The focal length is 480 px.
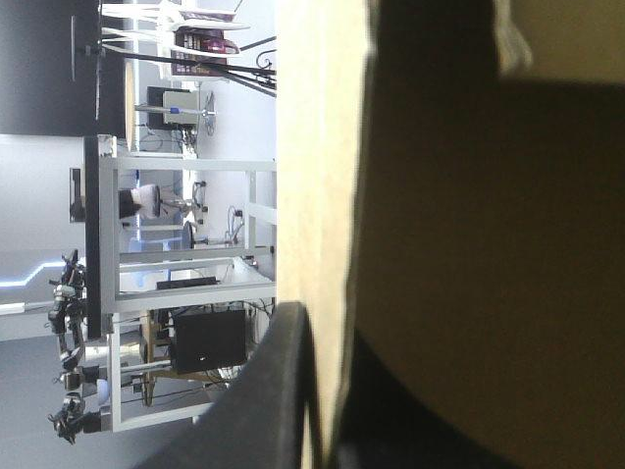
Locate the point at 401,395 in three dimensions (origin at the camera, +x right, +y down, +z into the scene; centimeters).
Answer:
(1.4, 2.5, 7.8)

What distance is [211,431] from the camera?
0.228ft

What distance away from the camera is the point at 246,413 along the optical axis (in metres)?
0.07

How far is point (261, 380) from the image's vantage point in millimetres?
84

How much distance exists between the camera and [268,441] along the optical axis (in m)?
0.07

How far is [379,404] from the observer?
75 mm

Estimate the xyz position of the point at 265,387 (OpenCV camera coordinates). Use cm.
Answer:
(-0.8, 2.5, 8.1)

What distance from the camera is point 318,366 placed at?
96 mm

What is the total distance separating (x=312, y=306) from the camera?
108 millimetres

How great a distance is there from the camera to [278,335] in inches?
3.90

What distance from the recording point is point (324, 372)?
9.2cm

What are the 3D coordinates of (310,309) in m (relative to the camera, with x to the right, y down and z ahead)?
(0.000, 0.017, 0.109)
